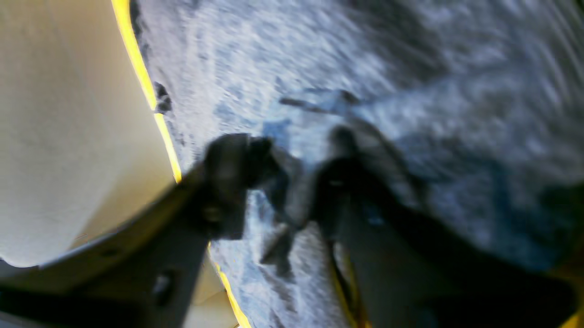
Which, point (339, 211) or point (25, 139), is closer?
point (339, 211)

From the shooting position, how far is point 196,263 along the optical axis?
8.6 centimetres

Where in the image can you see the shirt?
(411, 91)

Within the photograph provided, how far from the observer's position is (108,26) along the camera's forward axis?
0.41 metres

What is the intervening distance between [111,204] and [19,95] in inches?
12.96

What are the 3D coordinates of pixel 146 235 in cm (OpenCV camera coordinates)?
(-3.7, 1.8, 6.4)

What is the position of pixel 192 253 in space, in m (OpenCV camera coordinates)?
(-0.033, 0.029, 0.083)

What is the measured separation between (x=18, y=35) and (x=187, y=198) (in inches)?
19.94

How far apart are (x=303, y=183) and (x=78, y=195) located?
2.304ft

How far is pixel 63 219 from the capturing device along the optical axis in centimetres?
60.0

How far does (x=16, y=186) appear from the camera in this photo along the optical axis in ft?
1.61

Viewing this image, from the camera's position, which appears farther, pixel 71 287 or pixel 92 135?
pixel 92 135

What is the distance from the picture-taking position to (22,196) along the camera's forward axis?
50.9cm

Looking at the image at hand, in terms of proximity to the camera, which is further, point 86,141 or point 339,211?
point 86,141

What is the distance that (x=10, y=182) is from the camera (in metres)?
0.48

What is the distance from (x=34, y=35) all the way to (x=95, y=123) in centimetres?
16.8

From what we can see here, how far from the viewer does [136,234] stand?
0.06 meters

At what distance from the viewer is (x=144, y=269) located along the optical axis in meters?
0.06
